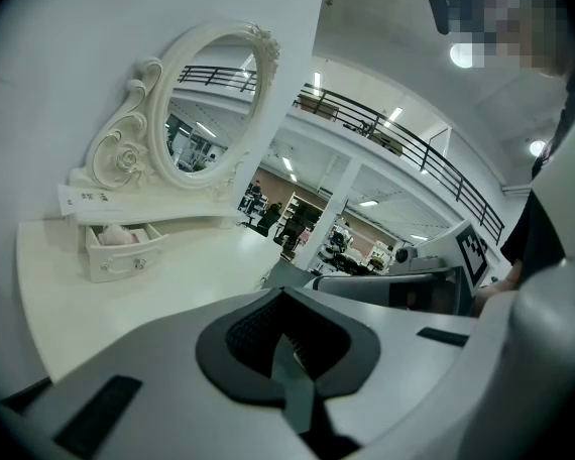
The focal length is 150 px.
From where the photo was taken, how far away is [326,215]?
289.5 centimetres

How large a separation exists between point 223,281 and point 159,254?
17.3 centimetres

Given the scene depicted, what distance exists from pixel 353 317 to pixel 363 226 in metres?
4.883

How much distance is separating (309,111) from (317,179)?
6.375ft

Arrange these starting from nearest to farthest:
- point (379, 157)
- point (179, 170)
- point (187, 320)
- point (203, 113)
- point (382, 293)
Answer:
point (187, 320) → point (382, 293) → point (179, 170) → point (379, 157) → point (203, 113)

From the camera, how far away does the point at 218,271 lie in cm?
40.7

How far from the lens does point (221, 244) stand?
1.876ft

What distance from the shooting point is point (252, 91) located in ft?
9.220

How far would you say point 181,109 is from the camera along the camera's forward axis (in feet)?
10.433

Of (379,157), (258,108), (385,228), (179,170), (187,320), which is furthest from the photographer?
(385,228)

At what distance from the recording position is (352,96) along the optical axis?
9.518ft

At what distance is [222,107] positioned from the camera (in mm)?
3003

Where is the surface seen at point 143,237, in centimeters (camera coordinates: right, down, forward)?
(-32.2, 2.4, 26.3)

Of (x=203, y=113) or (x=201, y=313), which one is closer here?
(x=201, y=313)

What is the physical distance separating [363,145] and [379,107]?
1.946 m

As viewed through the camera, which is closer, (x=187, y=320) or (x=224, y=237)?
(x=187, y=320)

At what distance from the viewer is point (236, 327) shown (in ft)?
0.215

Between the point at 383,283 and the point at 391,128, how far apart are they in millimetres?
4179

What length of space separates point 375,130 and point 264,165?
324.6 cm

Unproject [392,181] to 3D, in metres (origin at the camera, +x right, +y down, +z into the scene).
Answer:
(2.121, -0.936, 2.628)

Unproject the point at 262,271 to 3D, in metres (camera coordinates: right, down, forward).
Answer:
(-0.088, 0.153, 0.541)

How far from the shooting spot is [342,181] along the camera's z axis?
108.21 inches

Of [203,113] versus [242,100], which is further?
[203,113]
